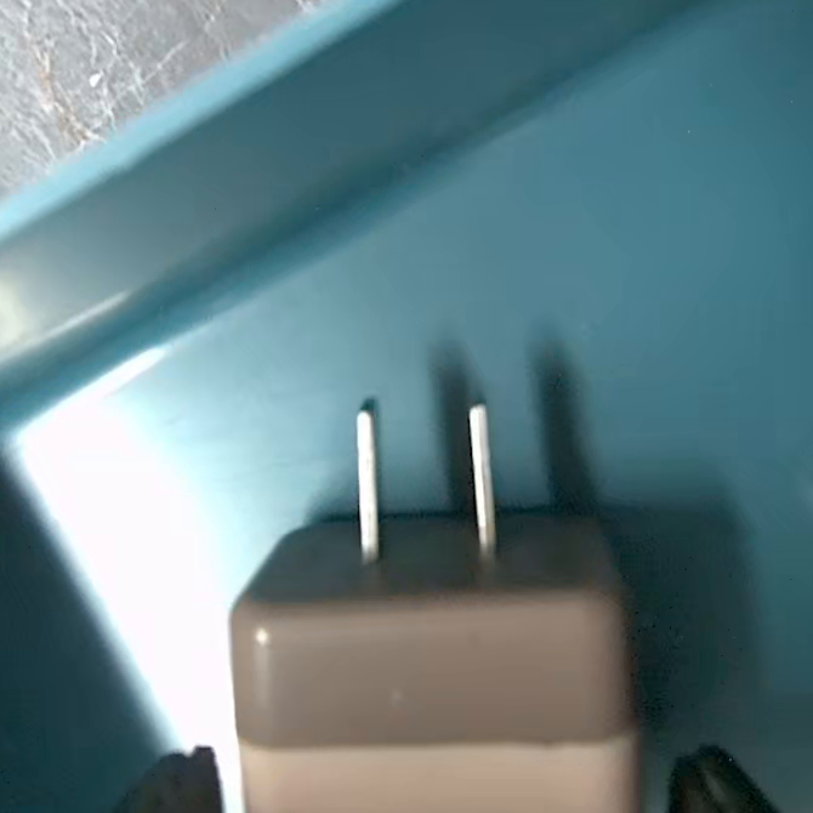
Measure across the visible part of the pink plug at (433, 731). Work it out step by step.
Physical span ≈ 3.8 cm
Edges: (241, 741), (637, 721)
Span in the image = √((637 - 241)² + (741 - 721)²) = 397 px
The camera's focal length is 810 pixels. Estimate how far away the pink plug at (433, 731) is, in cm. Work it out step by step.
Depth = focal length × physical span / span in the image = 810 × 3.8 / 397 = 7.8 cm
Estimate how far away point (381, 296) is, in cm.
10.3
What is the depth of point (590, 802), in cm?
7.7
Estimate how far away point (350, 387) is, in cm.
10.4
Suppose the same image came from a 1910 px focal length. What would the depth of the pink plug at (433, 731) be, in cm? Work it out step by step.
Depth = focal length × physical span / span in the image = 1910 × 3.8 / 397 = 18.3 cm
